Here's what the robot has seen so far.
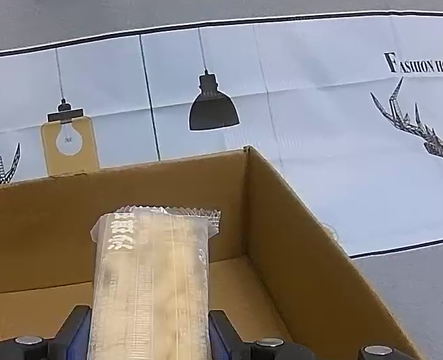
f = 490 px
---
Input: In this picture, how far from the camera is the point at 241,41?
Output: About 56.0 centimeters.
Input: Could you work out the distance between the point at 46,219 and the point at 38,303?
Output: Estimated: 7.5 centimeters.
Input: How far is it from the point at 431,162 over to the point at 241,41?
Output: My estimate is 27.2 centimeters.
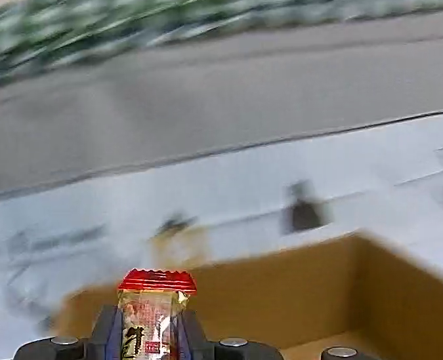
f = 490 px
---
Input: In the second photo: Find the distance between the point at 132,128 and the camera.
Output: Depth: 62.9 centimeters.
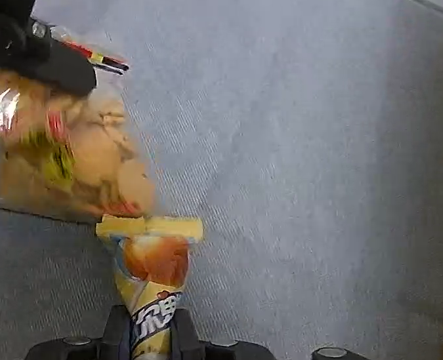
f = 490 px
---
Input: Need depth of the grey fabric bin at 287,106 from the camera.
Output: Roughly 23.6 centimeters from the viewpoint.
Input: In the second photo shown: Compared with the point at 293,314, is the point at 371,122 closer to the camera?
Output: nope
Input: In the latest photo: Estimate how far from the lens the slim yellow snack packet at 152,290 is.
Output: Depth: 12.6 centimeters.
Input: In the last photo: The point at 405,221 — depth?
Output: Looks like 20.6 centimeters.
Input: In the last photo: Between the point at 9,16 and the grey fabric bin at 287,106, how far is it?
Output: Looks like 14.4 centimeters.
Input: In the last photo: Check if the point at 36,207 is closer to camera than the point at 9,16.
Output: nope
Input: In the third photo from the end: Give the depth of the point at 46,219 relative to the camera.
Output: That's 36.1 centimeters.
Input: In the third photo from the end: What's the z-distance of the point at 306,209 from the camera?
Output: Estimated at 29.4 centimeters.
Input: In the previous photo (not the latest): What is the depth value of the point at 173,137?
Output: 63.4 centimeters from the camera.
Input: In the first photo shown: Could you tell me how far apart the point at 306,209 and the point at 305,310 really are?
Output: Looks like 6.7 centimeters.
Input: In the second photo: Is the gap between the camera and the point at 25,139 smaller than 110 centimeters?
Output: yep
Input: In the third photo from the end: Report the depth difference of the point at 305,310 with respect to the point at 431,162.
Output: Just about -25.7 centimeters.
